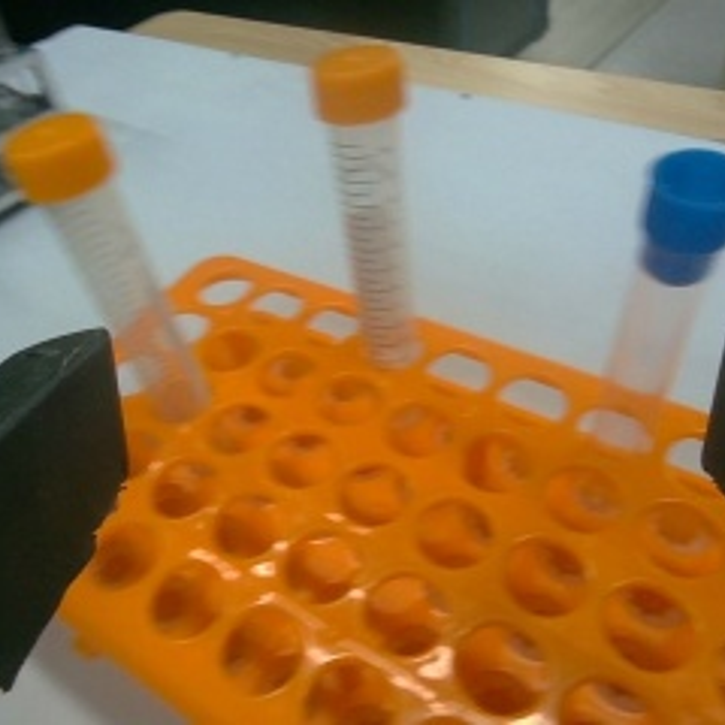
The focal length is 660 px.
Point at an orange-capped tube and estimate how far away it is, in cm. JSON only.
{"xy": [357, 74], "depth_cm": 13.9}
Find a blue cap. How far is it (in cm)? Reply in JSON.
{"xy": [705, 182], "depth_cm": 10.7}
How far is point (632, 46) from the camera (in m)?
2.023
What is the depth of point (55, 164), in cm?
13.4
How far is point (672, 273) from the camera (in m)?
0.116
